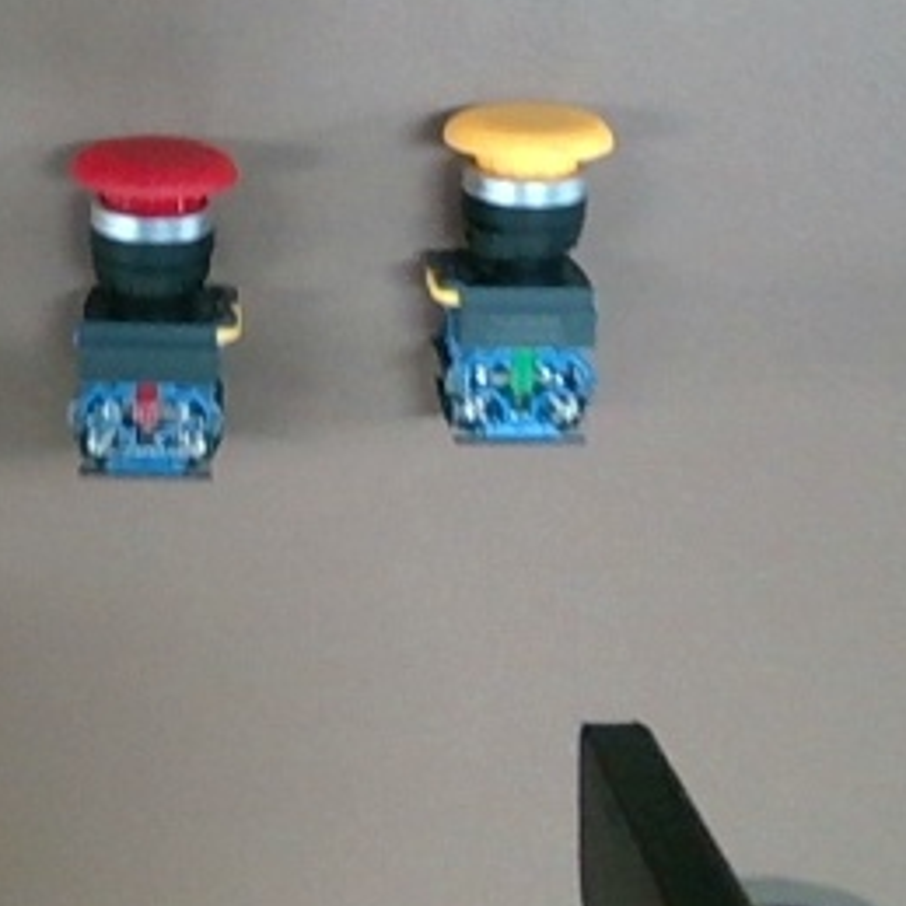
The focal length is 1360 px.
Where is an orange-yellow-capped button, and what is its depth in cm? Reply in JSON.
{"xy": [515, 138], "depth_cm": 30.6}
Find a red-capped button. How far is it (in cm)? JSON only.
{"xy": [141, 173], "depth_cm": 30.5}
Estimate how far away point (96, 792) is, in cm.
37.8
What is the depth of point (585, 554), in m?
0.364
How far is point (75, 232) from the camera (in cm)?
33.6
